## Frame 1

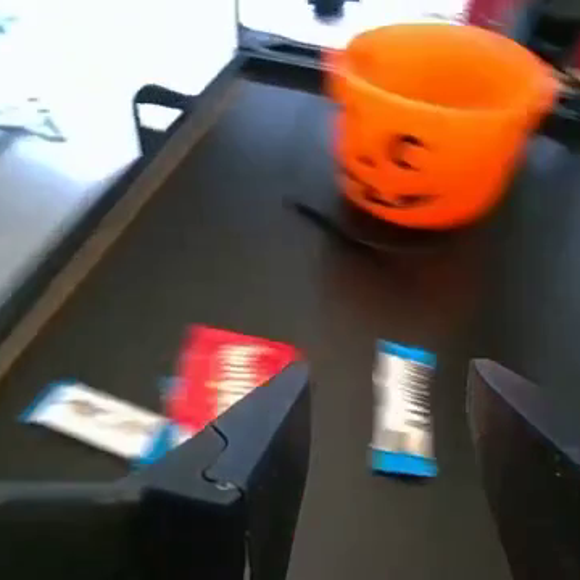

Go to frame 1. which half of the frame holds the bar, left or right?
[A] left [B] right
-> [B] right
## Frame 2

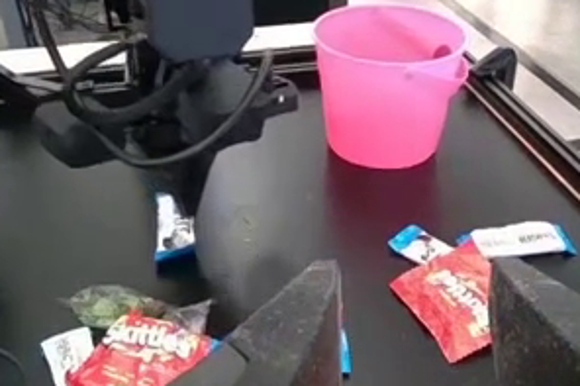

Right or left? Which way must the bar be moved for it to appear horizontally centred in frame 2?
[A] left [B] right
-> [B] right
